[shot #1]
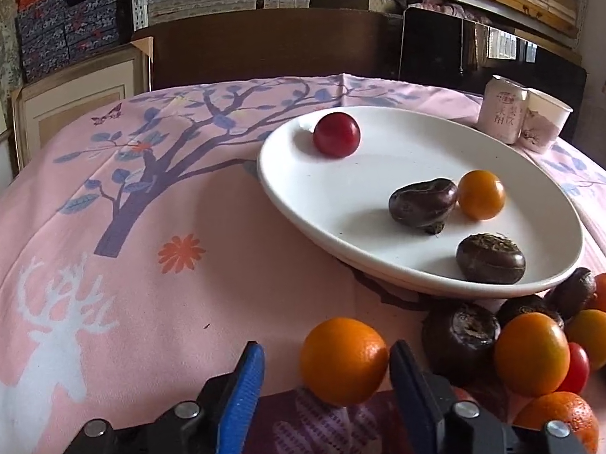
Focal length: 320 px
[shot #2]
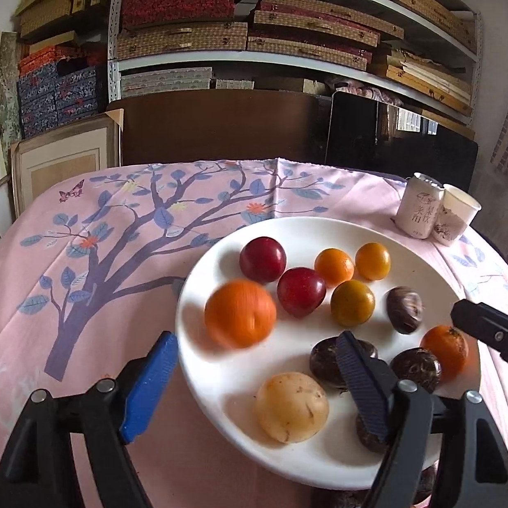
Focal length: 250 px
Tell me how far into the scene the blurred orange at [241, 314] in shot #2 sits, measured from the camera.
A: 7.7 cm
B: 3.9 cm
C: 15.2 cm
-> C
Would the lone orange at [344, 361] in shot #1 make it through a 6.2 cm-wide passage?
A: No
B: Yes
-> B
